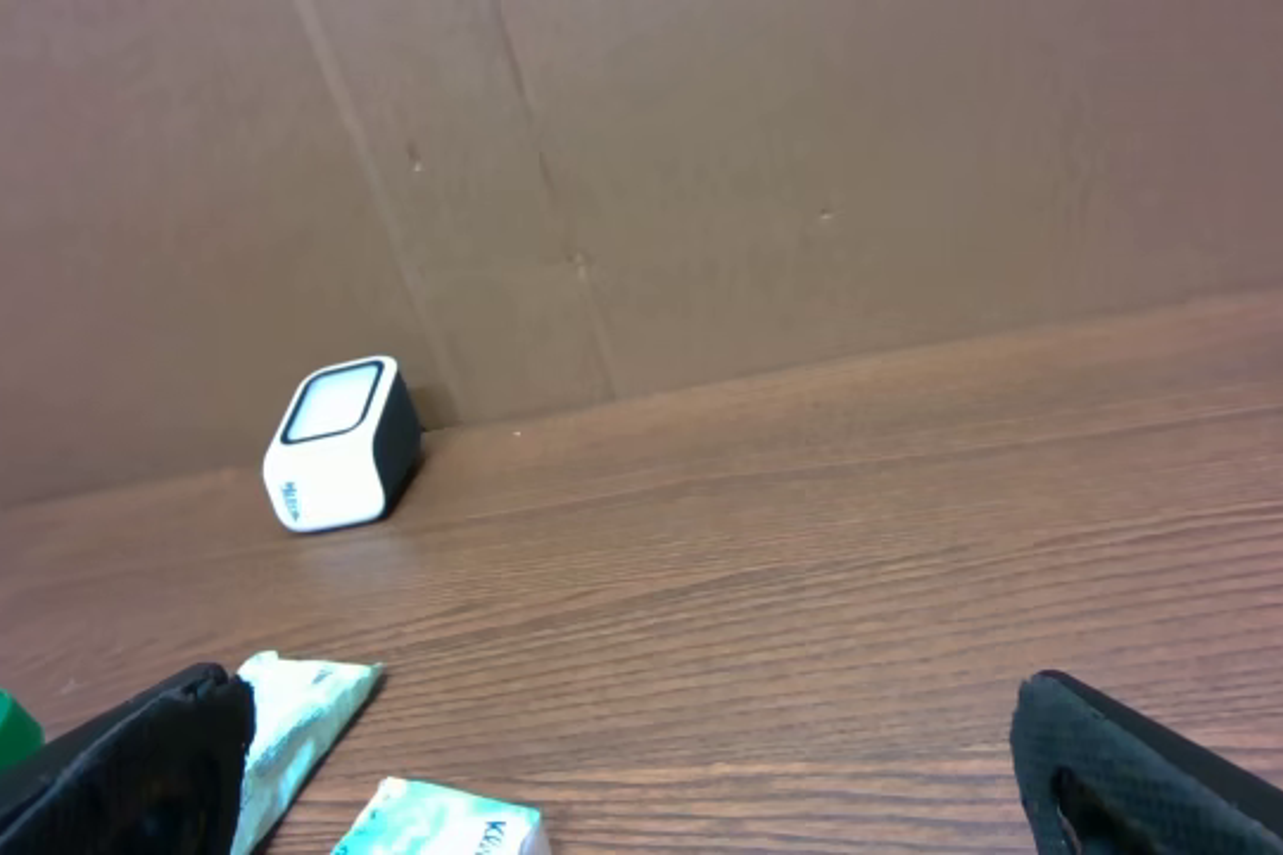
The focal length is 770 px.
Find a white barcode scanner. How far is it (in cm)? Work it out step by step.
Position in the image: (345, 450)
Edges: (265, 464), (420, 426)
Span in the image = √((420 - 265)² + (464 - 426)²) = 160 px
True span ≈ 12.0 cm
Depth = focal length × true span / span in the image = 770 × 12.0 / 160 = 57.8 cm
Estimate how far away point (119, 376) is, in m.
0.74
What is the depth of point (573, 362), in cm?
65.4
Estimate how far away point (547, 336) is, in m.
0.65
